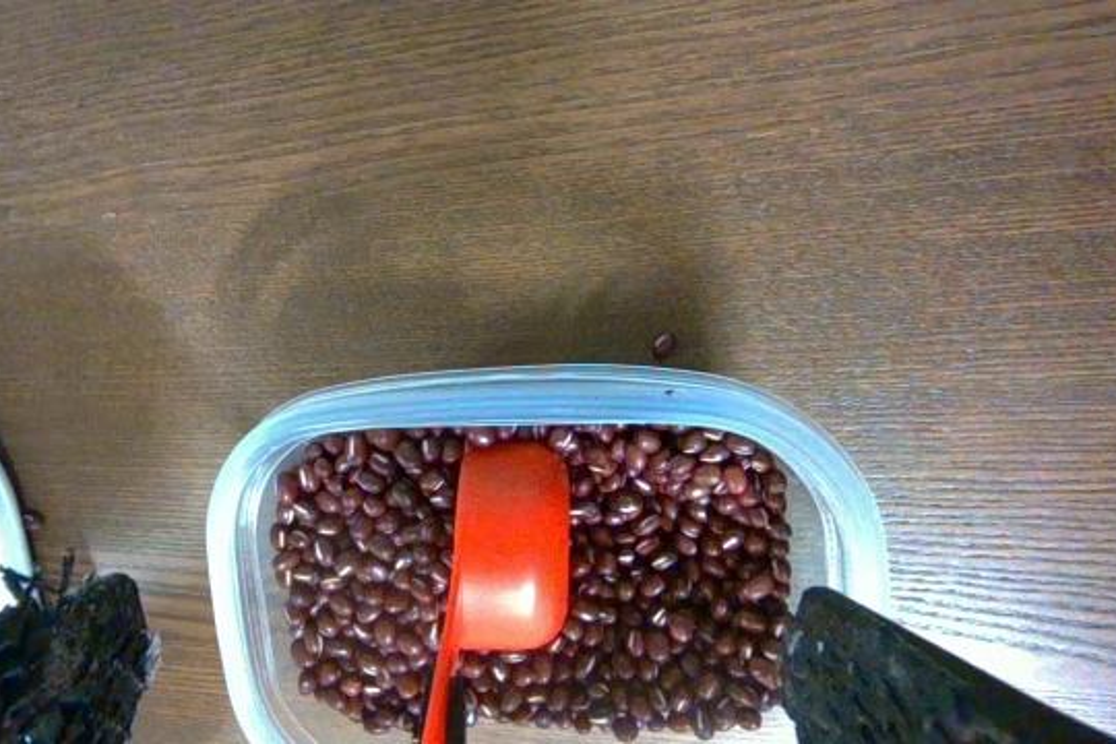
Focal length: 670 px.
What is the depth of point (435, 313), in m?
0.23
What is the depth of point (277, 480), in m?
0.18
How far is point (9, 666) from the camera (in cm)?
6.8
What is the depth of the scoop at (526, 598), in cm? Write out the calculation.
Real size ≈ 2.9 cm
Edge pixels: (448, 588), (569, 605)
Apparent size = √((569 − 448)² + (605 − 588)²) = 122 px
Distance from the camera = focal length × real size ÷ apparent size = 670 × 2.9 ÷ 122 = 15.9 cm
